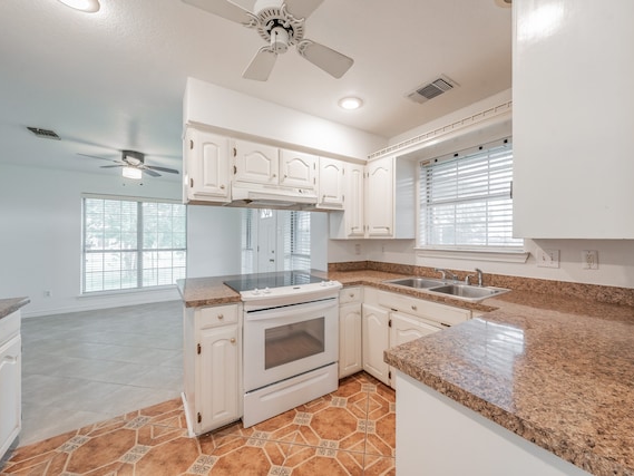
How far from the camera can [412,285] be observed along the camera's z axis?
2525mm

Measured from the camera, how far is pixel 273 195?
7.05ft

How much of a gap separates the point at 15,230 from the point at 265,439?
17.4 feet

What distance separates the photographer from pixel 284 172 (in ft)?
7.91

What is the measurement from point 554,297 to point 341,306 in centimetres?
149

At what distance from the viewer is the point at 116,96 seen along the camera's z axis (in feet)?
7.61

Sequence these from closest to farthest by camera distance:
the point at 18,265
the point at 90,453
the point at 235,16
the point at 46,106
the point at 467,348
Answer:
the point at 467,348 → the point at 235,16 → the point at 90,453 → the point at 46,106 → the point at 18,265

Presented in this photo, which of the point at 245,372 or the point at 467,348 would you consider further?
the point at 245,372

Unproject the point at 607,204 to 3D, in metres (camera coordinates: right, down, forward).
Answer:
(0.98, -0.11, 0.87)

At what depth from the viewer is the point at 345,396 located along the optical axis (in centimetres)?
217

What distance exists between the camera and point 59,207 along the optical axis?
472 cm

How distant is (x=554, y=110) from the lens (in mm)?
967

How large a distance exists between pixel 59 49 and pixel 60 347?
3220 millimetres

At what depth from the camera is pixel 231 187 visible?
2.17 metres

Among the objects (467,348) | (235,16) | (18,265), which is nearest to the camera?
(467,348)

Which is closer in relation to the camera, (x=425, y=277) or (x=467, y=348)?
(x=467, y=348)

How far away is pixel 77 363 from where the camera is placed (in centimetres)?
288

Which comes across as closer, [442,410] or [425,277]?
[442,410]

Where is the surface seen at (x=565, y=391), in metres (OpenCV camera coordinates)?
(0.60, 0.37, 0.62)

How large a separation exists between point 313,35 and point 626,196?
5.39ft

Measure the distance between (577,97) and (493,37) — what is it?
92 centimetres

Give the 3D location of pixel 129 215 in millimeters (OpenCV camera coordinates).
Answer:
(-3536, -422, 5329)

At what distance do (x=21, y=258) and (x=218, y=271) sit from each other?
300 centimetres
